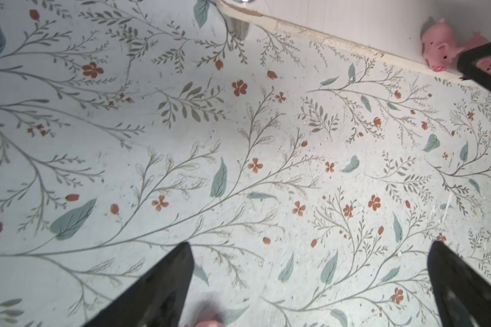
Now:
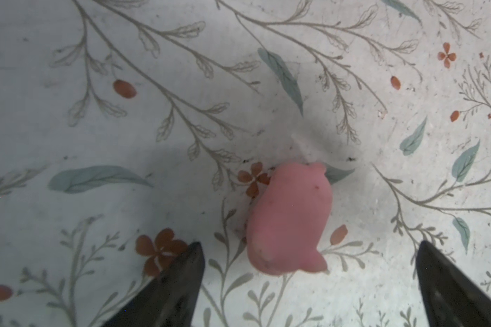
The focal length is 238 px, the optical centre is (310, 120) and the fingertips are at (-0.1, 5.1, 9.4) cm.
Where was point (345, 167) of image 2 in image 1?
[242, 306]
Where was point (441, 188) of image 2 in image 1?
[315, 294]
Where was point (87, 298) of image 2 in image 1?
out of view
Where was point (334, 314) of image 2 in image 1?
out of view
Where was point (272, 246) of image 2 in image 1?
out of view
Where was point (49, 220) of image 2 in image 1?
out of view
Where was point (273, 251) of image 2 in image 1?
out of view
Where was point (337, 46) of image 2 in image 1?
[223, 236]
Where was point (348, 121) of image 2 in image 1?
[239, 277]
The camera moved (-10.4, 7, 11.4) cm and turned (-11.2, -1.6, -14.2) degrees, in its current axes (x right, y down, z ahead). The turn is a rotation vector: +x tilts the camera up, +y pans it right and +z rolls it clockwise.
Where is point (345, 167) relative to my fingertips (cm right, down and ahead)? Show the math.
In image 1: (242, 306)
Lens distortion: small
Corrected for the turn = (242, 306) rotated by (11.2, 1.6, 14.2) degrees = (223, 221)
Shift in x = 223 − 345 = -122 px
Pixels from centre = 223 − 310 = -87 px
Depth = (focal length × move right − pixels from centre × move ahead) ÷ shift = (238 × (-10.4) − (-87) × 11.4) ÷ (-122) = (-2475.2 − (-991.8)) ÷ (-122) = -1483.4 ÷ (-122) = 12.2 cm
Right of the camera = (x − centre x) × depth ÷ focal length = (345 − 310) × 12.2 ÷ 238 = 1.8 cm
Down from the camera = (y − centre y) × depth ÷ focal length = (167 − 120) × 12.2 ÷ 238 = 2.4 cm
Offset = (right, down, depth) − fingertips = (1.8, 2.4, 12.2) − (-0.1, 5.1, 9.4) = (1.9, -2.7, 2.8) cm
If I closed now, would that point be between the fingertips? no
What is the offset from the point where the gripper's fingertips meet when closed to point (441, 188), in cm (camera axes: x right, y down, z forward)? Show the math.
In image 1: (315, 294)
Lens distortion: small
Corrected for the turn = (315, 294) rotated by (11.2, 1.6, 14.2) degrees = (288, 228)
Shift in x = 288 − 441 = -153 px
Pixels from centre = 288 − 310 = -22 px
Depth = (focal length × move right − pixels from centre × move ahead) ÷ shift = (238 × (-10.4) − (-22) × 11.4) ÷ (-153) = (-2475.2 − (-250.8)) ÷ (-153) = -2224.4 ÷ (-153) = 14.5 cm
Right of the camera ≈ 8.0 cm
Down from the camera ≈ 4.0 cm
Offset = (right, down, depth) − fingertips = (8.0, 4.0, 14.5) − (-0.1, 5.1, 9.4) = (8.1, -1.1, 5.1) cm
If I closed now, would that point be between the fingertips? no
